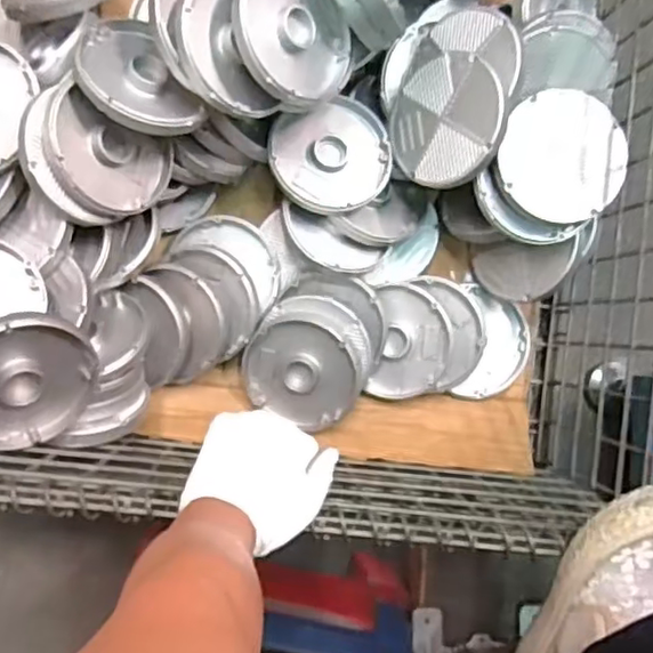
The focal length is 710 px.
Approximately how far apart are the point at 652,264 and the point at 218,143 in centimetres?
46.8

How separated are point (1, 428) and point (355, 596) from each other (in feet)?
1.52

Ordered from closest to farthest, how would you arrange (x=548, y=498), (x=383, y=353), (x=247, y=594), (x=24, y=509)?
(x=247, y=594) < (x=24, y=509) < (x=548, y=498) < (x=383, y=353)

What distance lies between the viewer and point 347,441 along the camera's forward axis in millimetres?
852

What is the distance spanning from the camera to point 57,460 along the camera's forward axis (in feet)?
2.17

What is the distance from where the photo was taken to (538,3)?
811 mm

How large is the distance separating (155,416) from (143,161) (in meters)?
0.30

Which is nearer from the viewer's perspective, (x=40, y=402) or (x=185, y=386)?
(x=40, y=402)

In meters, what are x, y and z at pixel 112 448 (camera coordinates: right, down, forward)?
(-0.225, 0.127, 0.736)

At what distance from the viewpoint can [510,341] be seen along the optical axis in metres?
0.89

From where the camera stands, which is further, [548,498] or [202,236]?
[202,236]

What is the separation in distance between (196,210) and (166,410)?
24.5 centimetres

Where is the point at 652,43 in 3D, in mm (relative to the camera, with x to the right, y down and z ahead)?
(334, -290, 740)

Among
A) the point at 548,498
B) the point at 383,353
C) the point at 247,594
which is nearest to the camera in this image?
the point at 247,594

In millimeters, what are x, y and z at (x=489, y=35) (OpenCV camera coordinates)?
(170, -305, 750)

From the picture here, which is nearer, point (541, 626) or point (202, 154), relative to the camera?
point (541, 626)

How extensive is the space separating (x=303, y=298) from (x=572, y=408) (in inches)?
13.45

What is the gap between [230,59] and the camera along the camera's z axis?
2.281 ft

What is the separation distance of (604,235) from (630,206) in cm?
5.1

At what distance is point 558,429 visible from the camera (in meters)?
0.87

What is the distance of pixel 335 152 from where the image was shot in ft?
2.64

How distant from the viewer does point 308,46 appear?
709 mm

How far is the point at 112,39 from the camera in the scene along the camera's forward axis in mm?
714
